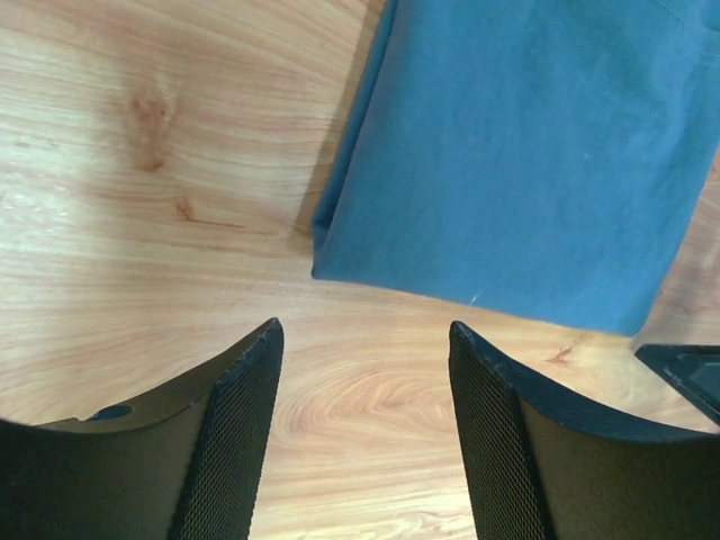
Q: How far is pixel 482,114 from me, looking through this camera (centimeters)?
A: 19.6 centimeters
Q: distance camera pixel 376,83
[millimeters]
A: 178 millimeters
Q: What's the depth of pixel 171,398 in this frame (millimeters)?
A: 83 millimeters
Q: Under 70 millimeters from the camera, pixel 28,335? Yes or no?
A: no
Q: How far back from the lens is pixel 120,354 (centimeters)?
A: 16.7 centimeters
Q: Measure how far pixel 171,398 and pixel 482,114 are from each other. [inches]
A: 6.8 inches
